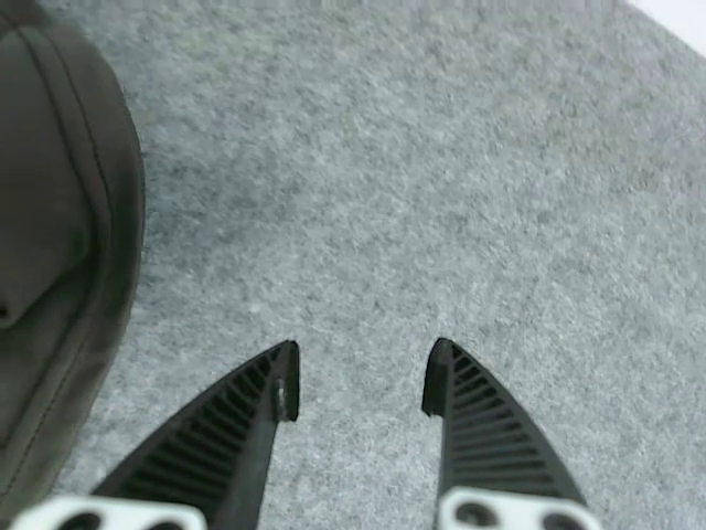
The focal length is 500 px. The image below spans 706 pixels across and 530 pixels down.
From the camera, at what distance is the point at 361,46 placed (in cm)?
22.1

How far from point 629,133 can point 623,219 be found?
46 millimetres

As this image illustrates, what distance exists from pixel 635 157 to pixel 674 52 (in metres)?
0.067

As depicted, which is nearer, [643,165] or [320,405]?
[320,405]

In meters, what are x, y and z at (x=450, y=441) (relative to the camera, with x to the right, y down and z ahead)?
(0.017, 0.033, 0.093)

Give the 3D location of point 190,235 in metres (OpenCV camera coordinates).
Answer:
(-0.064, -0.011, 0.187)

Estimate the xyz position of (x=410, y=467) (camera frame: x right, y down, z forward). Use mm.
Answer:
(20, 81, 200)

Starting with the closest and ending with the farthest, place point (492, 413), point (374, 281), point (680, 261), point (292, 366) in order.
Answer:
1. point (492, 413)
2. point (292, 366)
3. point (374, 281)
4. point (680, 261)

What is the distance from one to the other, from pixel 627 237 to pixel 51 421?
25.7cm

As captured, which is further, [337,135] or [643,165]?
[643,165]

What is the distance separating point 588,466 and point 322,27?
0.227 m

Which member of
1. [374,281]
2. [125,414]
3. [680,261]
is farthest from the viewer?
[680,261]

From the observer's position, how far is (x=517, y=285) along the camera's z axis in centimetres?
22.8

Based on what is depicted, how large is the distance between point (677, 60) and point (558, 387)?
190mm

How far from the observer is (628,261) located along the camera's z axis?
24.6 centimetres

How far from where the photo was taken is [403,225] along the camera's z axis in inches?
8.46

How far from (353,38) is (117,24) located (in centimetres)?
9.5

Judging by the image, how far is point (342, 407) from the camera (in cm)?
19.5

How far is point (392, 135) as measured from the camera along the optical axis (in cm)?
22.0

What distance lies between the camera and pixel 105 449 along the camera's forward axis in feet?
0.552

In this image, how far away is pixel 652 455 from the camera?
0.236 metres

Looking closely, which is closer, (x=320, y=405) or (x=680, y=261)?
(x=320, y=405)

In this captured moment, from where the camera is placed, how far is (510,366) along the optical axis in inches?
8.68
